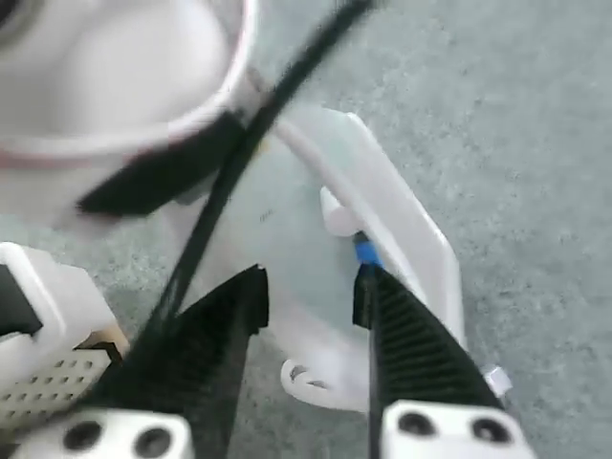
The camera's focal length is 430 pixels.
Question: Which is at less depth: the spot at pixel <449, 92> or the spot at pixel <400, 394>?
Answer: The spot at pixel <400, 394>.

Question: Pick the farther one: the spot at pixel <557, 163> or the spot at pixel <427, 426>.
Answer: The spot at pixel <557, 163>.

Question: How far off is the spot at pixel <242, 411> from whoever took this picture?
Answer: About 272 millimeters.

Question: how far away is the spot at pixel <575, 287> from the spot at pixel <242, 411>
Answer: About 239 millimeters.

